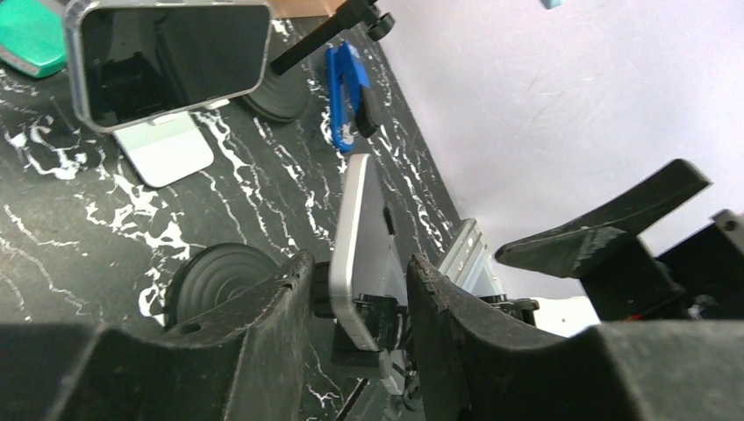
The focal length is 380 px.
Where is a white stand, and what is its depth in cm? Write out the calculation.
Position in the image: (163, 144)
Edges: (130, 162), (200, 131)
Size in pixels = sqrt((200 - 130)^2 + (162 - 131)^2) = 77 px
Actual size ≈ 6.6 cm
Distance from the camera = focal length * actual size / size in pixels = 380 * 6.6 / 77 = 32.6 cm
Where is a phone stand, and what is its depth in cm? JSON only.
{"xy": [277, 100], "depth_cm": 40.6}
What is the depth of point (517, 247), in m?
0.24
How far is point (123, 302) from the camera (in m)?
0.27
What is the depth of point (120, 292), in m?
0.27
